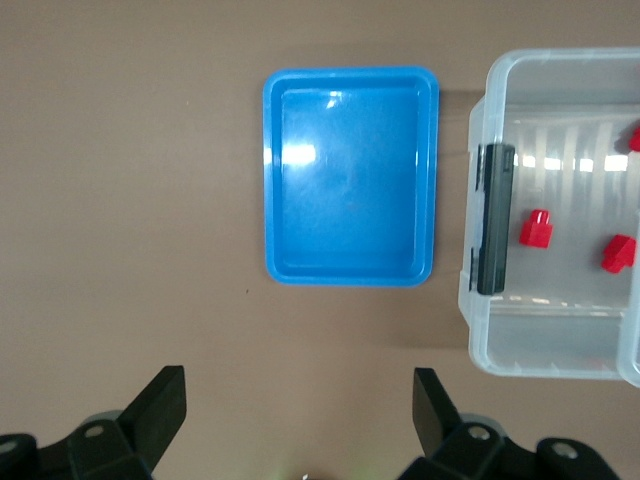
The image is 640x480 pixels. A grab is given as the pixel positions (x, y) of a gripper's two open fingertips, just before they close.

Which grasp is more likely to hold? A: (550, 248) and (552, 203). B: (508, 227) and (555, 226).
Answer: B

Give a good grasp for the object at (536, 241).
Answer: [[507, 233], [554, 224]]

